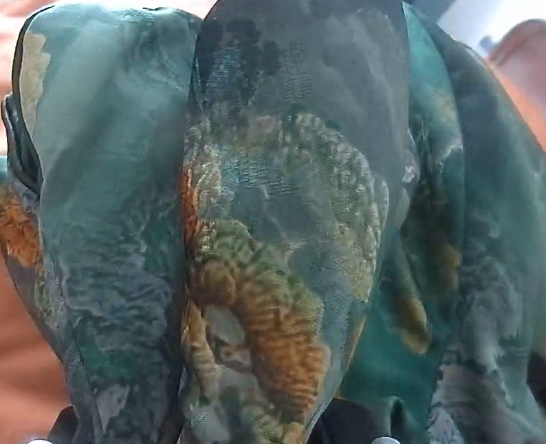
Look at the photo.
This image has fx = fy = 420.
What's the straight distance from the point at (304, 403) over to the green patterned garment @ (282, 230) (inches)? Return JSON.
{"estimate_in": 1.3}
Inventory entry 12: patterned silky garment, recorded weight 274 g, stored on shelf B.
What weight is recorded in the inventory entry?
The recorded weight is 274 g.
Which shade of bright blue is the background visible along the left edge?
It is orange-pink, not blue.
So which is further, the point at (23, 428) or the point at (250, 252)? Return JSON.
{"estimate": "point at (23, 428)"}
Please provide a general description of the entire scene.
A glossy green cloth item with a marbled pattern of grey, gold and rust tones fills most of the view, hanging or lying in long folds. An orange-pink background is visible at the sides, and dark parts, probably belonging to the gripper, appear along the bottom edge.
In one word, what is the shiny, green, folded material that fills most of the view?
Fabric
Give the depth of the green patterned garment @ (282, 230) relative to the camera. Measure in inches. Return JSON.
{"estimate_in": 3.0}
